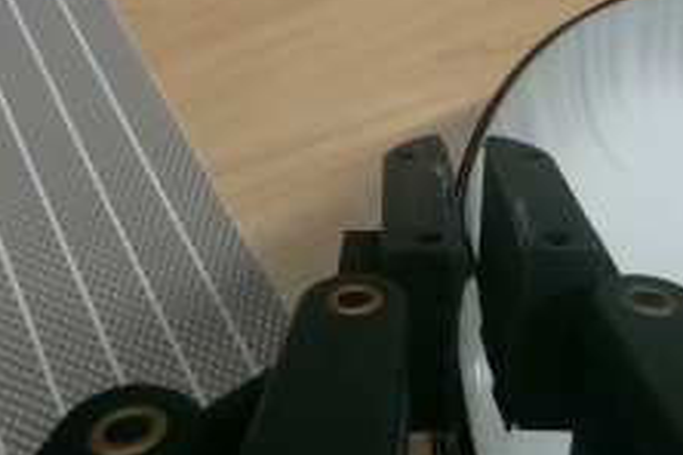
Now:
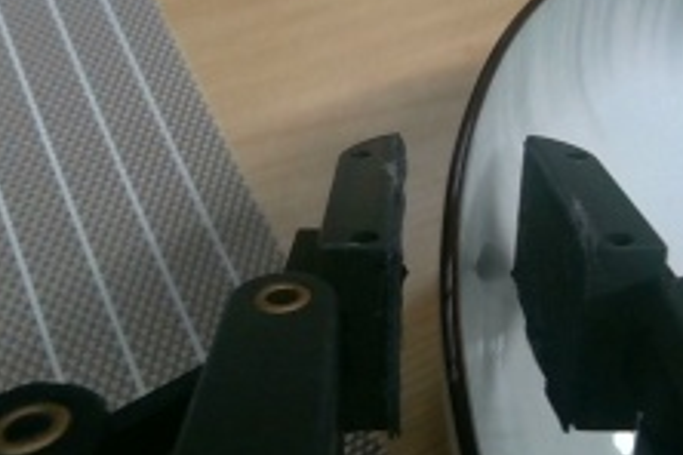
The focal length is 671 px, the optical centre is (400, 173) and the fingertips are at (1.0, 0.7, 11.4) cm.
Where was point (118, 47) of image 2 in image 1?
[102, 95]
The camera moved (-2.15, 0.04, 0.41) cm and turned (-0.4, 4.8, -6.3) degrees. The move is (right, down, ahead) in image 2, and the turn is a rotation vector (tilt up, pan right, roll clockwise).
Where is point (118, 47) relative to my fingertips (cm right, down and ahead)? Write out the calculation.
Same point in image 1: (102, 95)
Lens distortion: small
Without the rotation = (102, 95) rotated by (0.4, -4.8, 6.3) degrees = (43, 50)
Parallax in x = 43 - 118 = -75 px
Pixels from centre = 43 - 400 = -357 px
Depth = (focal length · move right - pixels from centre · move ahead) / parallax = (671 · (-2.15) - (-357) · 0.41) / (-75) = (-1442.65 - (-146.37)) / (-75) = -1296.28 / (-75) = 17.3 cm
Right of the camera = (x - centre x) · depth / focal length = (118 - 400) · 17.3 / 671 = -7.3 cm
Down from the camera = (y - centre y) · depth / focal length = (47 - 173) · 17.3 / 671 = -3.2 cm
Offset = (right, down, depth) - fingertips = (-7.3, -3.2, 17.3) - (1.0, 0.7, 11.4) = (-8.3, -3.9, 5.9) cm
If I closed now, would that point be between the fingertips? no
